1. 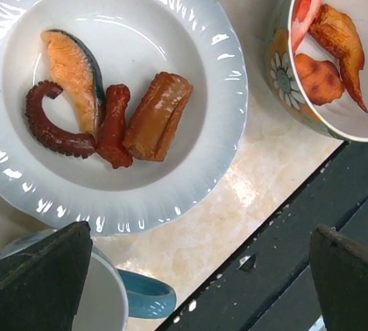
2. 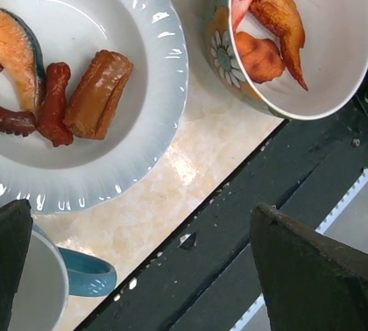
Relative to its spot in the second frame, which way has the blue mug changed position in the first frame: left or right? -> right
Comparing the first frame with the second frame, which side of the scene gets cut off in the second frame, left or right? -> left
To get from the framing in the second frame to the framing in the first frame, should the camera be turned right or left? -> left
